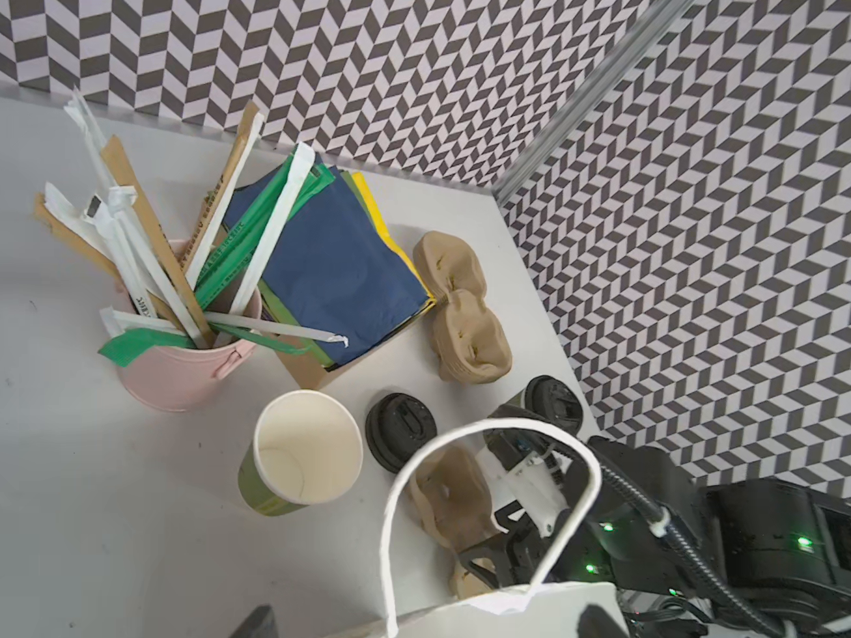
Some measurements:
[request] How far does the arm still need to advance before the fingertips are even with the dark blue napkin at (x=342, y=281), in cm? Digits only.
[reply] 40.8
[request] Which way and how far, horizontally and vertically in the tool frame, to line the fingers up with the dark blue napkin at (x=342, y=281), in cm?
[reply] left: 7.4 / down: 4.8
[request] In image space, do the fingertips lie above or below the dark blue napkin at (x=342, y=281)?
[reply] below
